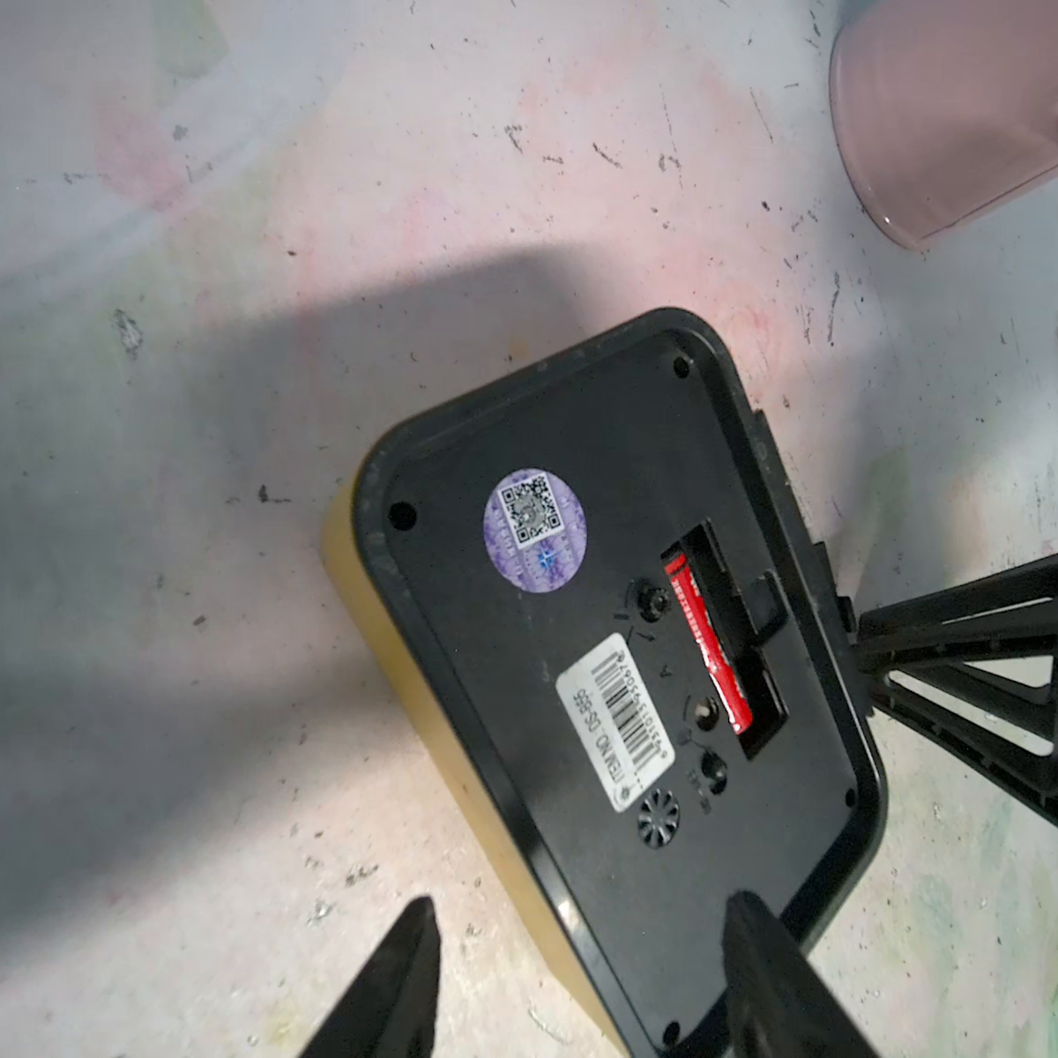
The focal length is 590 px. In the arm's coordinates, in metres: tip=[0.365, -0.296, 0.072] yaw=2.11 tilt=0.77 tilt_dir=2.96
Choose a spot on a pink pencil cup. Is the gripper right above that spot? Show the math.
Pink pencil cup: pixel (964, 120)
Where the gripper would land: (538, 861)
Error right in the picture ≈ 0.161 m
Error up in the picture ≈ 0.202 m
Picture right, in the arm's axes = (cos(yaw), sin(yaw)) = (cos(2.11), sin(2.11)) = (-0.513, 0.858)
Picture up, in the arm's axes = (-sin(yaw), cos(yaw)) = (-0.858, -0.513)
Move = error right × picture right + error up × picture up = 0.161 × (-0.513, 0.858) + 0.202 × (-0.858, -0.513) = (-0.256, 0.035) m
New position = tip + move = (0.365, -0.296) + (-0.256, 0.035) = (0.109, -0.261) m
Length of the move = √((-0.256)² + 0.035²) = 0.258 m
Lined up (within 0.02 m)? 0.258 ≥ 0.02, so no
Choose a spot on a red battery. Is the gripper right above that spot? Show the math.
Red battery: pixel (704, 642)
Where the gripper would land: (538, 861)
Error right in the picture ≈ 0.046 m
Error up in the picture ≈ 0.036 m
Picture right, in the arm's axes = (cos(yaw), sin(yaw)) = (cos(2.11), sin(2.11)) = (-0.513, 0.858)
Picture up, in the arm's axes = (-sin(yaw), cos(yaw)) = (-0.858, -0.513)
Move = error right × picture right + error up × picture up = 0.046 × (-0.513, 0.858) + 0.036 × (-0.858, -0.513) = (-0.054, 0.021) m
New position = tip + move = (0.365, -0.296) + (-0.054, 0.021) = (0.311, -0.275) m
Length of the move = √((-0.054)² + 0.021²) = 0.058 m
Lined up (within 0.02 m)? 0.058 ≥ 0.02, so no
